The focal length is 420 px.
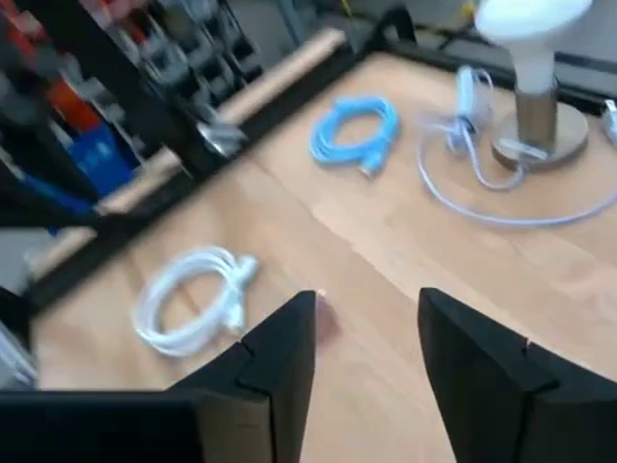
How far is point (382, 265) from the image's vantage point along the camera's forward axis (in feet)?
1.476

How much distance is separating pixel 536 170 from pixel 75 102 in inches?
97.70

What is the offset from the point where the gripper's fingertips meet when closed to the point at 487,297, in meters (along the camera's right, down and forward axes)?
(0.152, 0.043, 0.270)

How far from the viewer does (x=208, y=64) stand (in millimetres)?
2253

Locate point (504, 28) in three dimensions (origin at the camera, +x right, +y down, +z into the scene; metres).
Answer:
(0.171, -0.177, 0.353)

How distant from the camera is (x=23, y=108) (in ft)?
0.971

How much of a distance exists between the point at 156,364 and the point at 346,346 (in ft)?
0.781

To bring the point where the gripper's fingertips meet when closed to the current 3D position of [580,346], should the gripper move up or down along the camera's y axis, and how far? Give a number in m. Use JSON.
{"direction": "down", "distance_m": 0.074}

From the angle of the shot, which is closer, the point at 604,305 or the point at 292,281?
the point at 604,305

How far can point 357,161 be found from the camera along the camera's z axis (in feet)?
1.888

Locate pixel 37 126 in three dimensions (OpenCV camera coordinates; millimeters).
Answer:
(-190, -74, 297)

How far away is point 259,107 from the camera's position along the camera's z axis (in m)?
0.764

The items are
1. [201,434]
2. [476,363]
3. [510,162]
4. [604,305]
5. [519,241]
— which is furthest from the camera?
[510,162]

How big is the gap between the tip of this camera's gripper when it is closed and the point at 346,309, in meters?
0.332

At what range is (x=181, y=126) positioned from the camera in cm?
62.7

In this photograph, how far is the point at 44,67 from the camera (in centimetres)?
31.5

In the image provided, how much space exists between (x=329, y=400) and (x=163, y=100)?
456 mm

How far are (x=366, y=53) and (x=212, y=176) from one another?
358mm

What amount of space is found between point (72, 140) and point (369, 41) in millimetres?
2218

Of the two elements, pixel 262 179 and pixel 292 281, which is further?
pixel 262 179

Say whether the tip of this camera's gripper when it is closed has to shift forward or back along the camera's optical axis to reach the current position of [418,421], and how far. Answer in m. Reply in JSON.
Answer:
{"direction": "forward", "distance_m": 0.229}

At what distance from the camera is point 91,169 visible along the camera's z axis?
208.7cm

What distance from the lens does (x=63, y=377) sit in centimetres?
54.8

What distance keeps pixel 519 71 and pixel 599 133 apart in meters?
0.126

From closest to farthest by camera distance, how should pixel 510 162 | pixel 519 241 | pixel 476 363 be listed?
pixel 476 363, pixel 519 241, pixel 510 162

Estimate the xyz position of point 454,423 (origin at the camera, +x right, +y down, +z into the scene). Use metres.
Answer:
(0.030, 0.039, 0.082)

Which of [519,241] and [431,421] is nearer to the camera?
[431,421]
